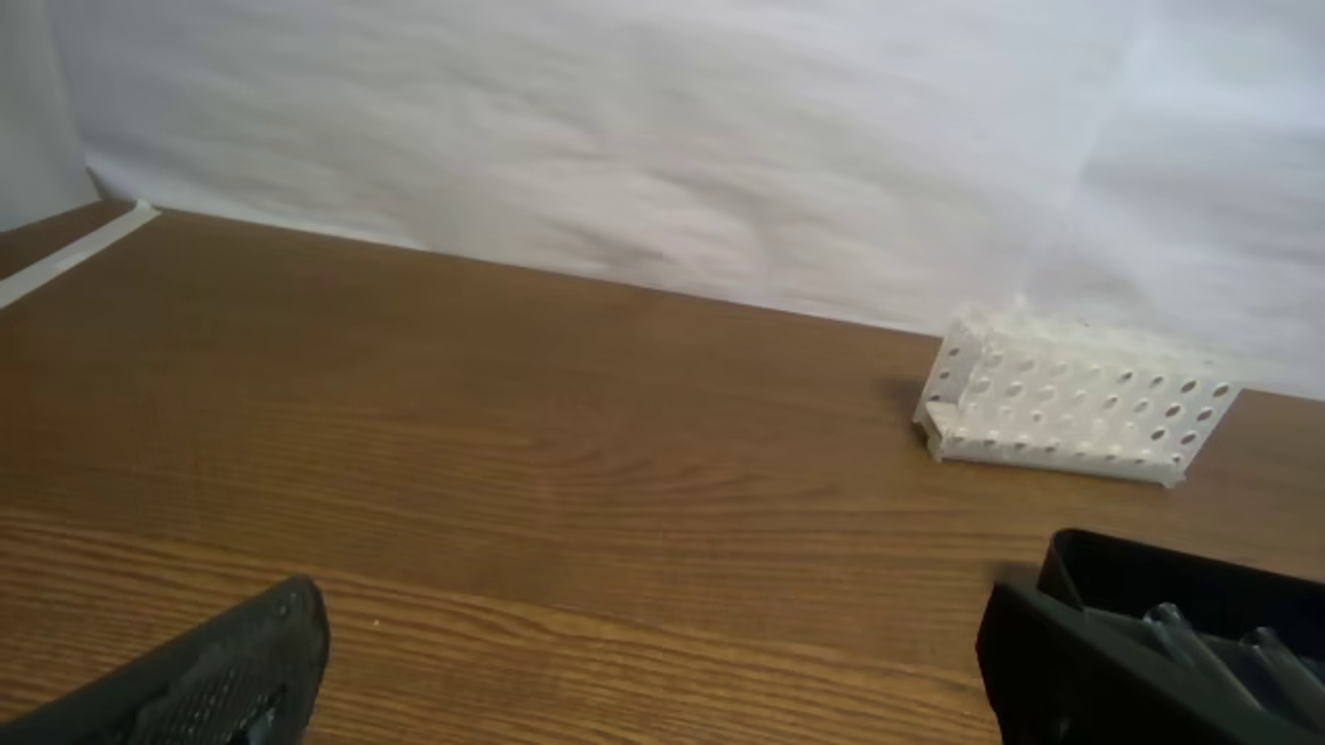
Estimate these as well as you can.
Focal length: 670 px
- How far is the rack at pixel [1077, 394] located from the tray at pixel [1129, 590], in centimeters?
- 14.6 cm.
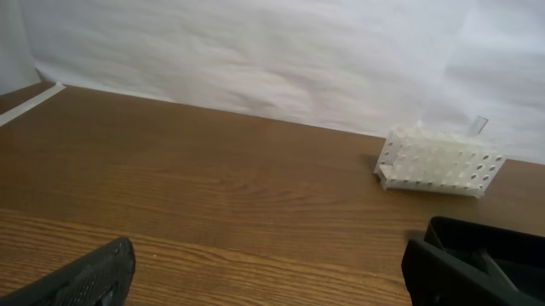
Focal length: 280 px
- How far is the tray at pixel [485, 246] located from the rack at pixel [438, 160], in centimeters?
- 14.6 cm.
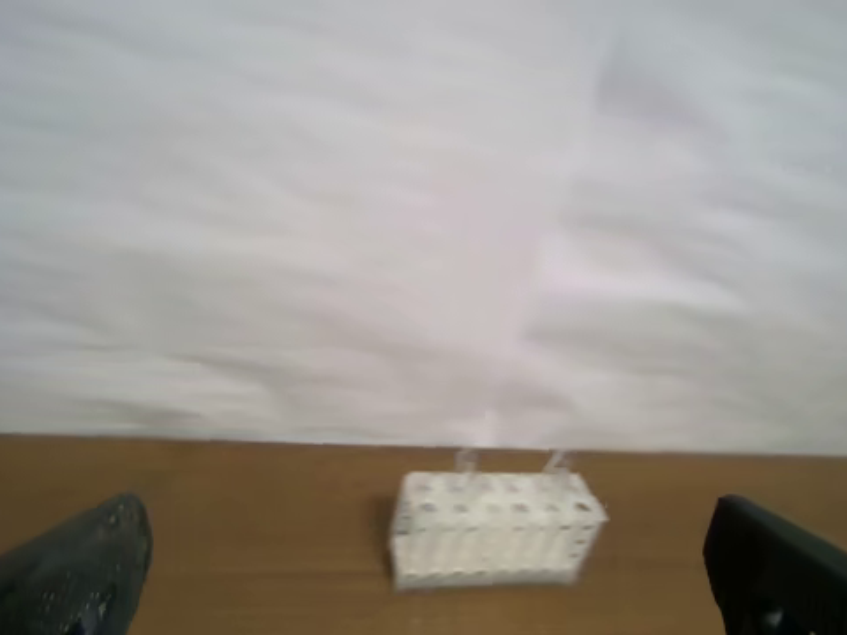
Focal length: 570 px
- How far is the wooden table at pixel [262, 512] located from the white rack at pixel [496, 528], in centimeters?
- 23.1 cm.
